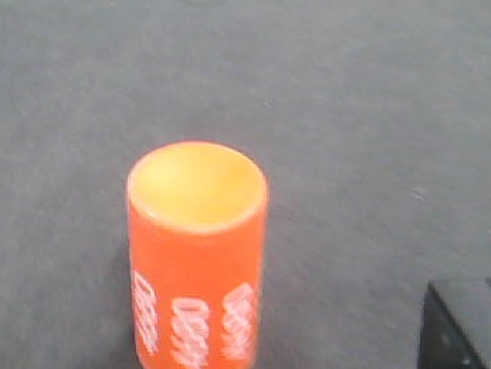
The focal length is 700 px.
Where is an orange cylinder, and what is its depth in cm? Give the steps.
Location: (196, 196)
Edge pixels: (131, 269), (261, 269)
Apparent span = 261 - 131 = 130 px
Real span ≈ 4.2 cm
Depth = focal length * real span / apparent span = 700 * 4.2 / 130 = 22.6 cm
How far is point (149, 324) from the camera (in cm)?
23.2
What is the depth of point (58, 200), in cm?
32.3
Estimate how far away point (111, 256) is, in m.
0.295
